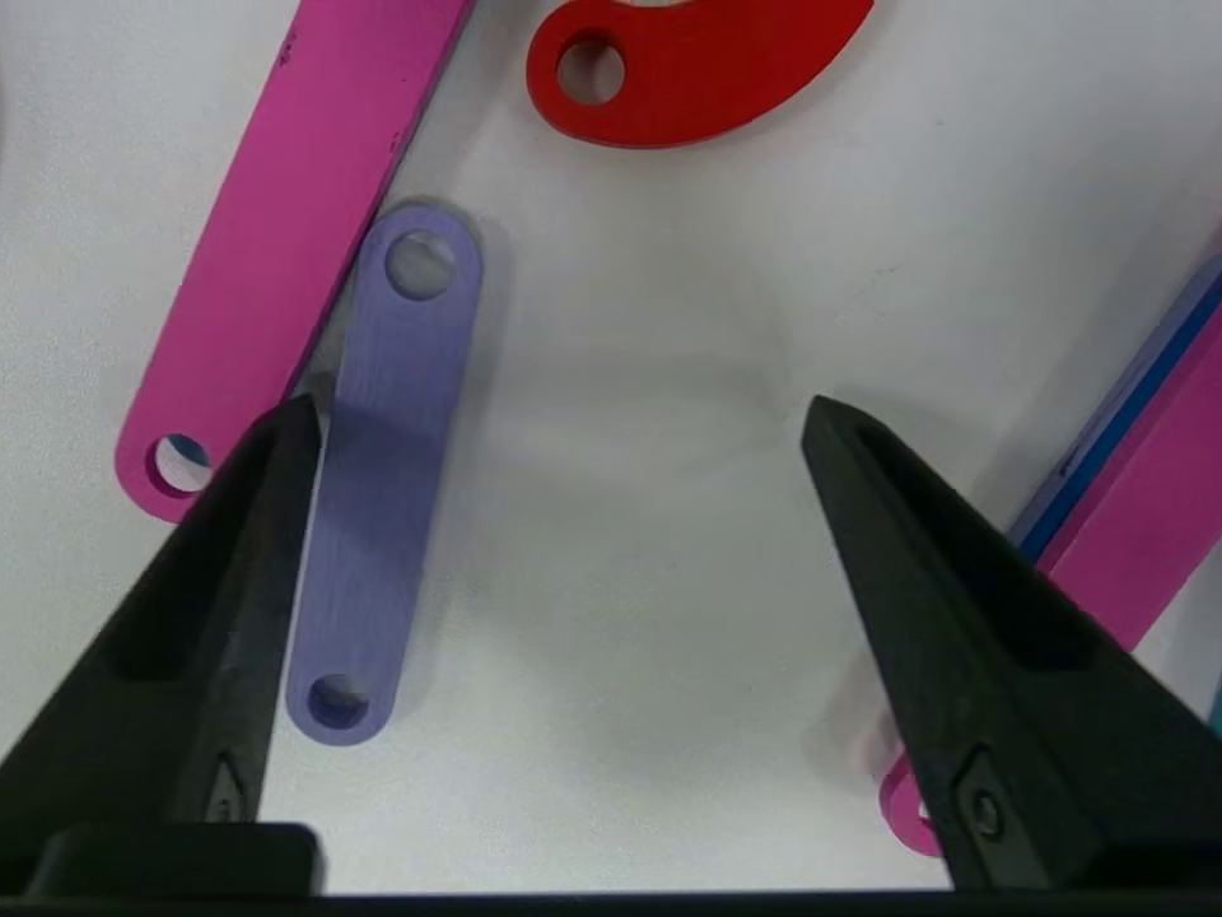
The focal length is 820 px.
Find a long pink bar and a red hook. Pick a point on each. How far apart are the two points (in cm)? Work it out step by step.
Long pink bar: pixel (369, 46), depth: about 10.7 cm
Red hook: pixel (719, 55), depth: about 11.3 cm
Difference across the image: about 4.8 cm
Depth difference = 11.3 - 10.7 = 0.6 cm
Total distance = sqrt(difference across the image^2 + depth difference^2) = sqrt(4.8^2 + 0.6^2) = 4.8 cm
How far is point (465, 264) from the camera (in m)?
0.121
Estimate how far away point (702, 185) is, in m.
0.124
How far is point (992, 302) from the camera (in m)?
0.128
